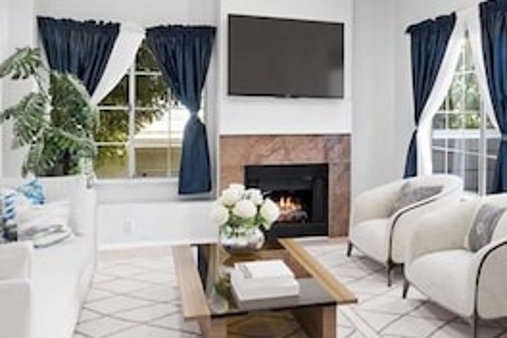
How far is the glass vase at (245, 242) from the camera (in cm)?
376.6
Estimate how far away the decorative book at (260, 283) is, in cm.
310.4
